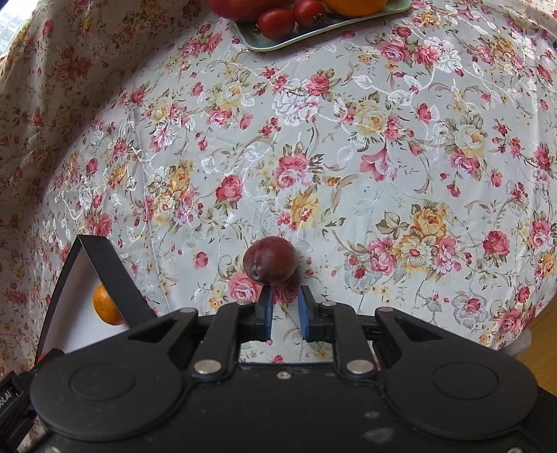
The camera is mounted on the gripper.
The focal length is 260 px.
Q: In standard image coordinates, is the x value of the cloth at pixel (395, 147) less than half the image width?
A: no
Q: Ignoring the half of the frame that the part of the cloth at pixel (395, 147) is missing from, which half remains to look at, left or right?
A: right
